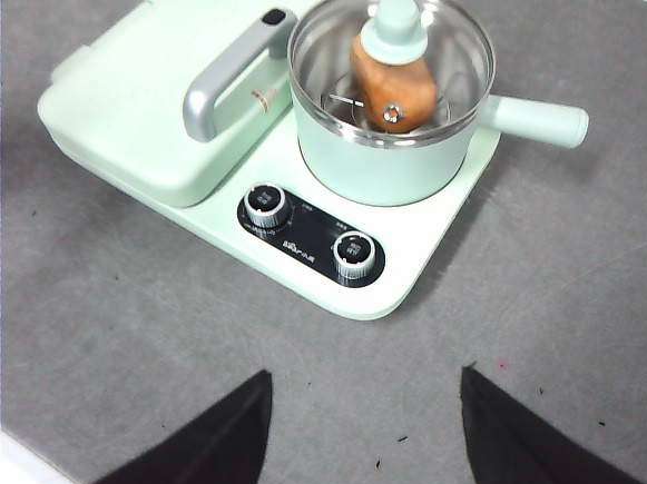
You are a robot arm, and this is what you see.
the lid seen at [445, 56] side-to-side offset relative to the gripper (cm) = right 6.7
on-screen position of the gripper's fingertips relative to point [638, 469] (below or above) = above
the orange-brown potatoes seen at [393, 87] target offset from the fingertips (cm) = right 2.1, up 6.0, forward 30.0
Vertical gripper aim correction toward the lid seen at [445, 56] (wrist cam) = up
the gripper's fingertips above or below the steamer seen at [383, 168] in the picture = below
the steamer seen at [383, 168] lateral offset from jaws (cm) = right 1.4
